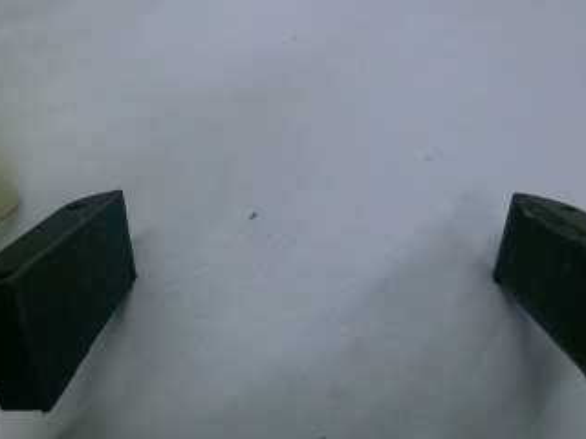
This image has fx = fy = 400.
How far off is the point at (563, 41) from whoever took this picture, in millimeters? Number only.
134

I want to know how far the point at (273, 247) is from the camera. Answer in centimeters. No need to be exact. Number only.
10

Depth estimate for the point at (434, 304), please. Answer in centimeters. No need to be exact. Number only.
10

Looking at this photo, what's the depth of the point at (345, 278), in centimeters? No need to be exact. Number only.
10

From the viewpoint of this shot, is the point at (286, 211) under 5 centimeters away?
no

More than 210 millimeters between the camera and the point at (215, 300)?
no

